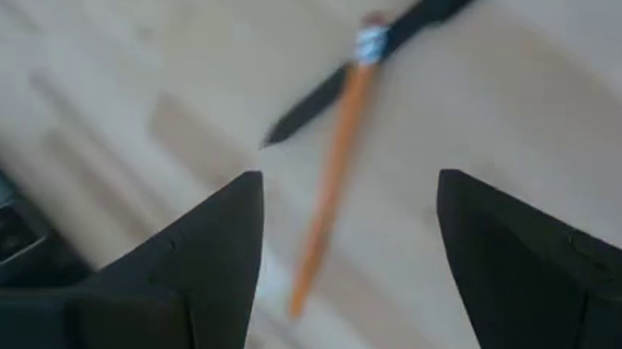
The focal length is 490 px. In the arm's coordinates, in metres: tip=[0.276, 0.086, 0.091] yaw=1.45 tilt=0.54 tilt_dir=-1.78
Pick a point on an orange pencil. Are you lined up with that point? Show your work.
Orange pencil: at (370, 39)
Spot straight below the gripper: (463, 82)
Offset right in the image: about -0.033 m
Offset up in the image: about 0.016 m
Image right, in the arm's axes = (cos(yaw), sin(yaw)) = (cos(1.45), sin(1.45)) = (0.121, 0.993)
Image up, in the arm's axes = (-sin(yaw), cos(yaw)) = (-0.993, 0.121)
Move = offset right * image right + offset up * image up = -0.033 * (0.121, 0.993) + 0.016 * (-0.993, 0.121) = (-0.020, -0.031) m
New position = tip + move = (0.276, 0.086) + (-0.020, -0.031) = (0.256, 0.055) m
Distance to move = sqrt((-0.020)^2 + (-0.031)^2) = 0.037 m
Lined up (within 0.02 m)? 0.037 >= 0.02, so no
